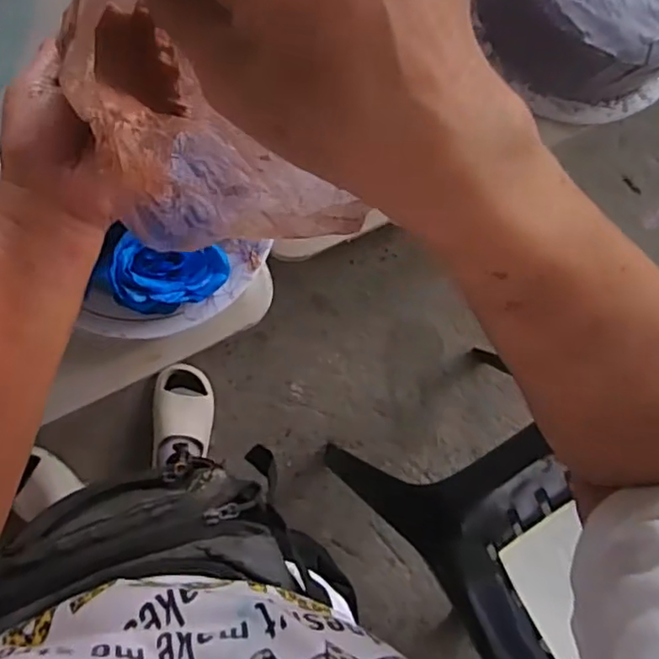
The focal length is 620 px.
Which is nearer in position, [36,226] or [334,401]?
[36,226]

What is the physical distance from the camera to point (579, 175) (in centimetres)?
144.3

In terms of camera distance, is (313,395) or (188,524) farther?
(313,395)

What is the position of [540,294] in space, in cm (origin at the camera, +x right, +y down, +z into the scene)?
(6.5, -1.2, 20.6)

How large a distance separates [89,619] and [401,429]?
1.047m

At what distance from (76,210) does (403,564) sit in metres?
1.242

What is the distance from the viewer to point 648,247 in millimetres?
1547

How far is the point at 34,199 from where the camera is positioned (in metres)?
0.289

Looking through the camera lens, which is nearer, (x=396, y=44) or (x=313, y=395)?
(x=396, y=44)

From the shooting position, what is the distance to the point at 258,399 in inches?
50.10

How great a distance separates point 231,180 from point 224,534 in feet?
0.978

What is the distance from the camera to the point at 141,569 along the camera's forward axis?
17.28 inches

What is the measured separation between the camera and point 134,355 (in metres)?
0.503

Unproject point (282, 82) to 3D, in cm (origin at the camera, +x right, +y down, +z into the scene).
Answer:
(-1.2, -6.4, 15.4)

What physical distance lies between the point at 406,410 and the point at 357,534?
0.269 meters

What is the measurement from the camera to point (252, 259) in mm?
494

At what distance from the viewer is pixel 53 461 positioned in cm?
118.2

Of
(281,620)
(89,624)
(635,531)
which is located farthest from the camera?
(89,624)

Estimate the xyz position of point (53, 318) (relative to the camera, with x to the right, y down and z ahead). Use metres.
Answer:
(-0.138, -0.006, 0.299)

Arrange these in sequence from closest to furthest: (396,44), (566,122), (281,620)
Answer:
(396,44) → (281,620) → (566,122)

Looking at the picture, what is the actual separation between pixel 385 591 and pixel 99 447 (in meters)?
0.656

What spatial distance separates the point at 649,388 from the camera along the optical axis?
0.244 meters

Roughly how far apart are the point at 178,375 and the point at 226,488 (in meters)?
0.787
